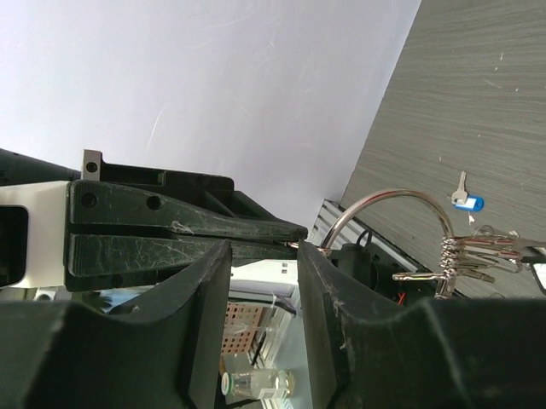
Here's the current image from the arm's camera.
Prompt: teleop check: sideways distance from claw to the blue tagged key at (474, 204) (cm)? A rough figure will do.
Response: right by 30 centimetres

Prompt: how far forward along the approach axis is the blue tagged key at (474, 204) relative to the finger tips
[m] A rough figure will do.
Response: approximately 0.23 metres

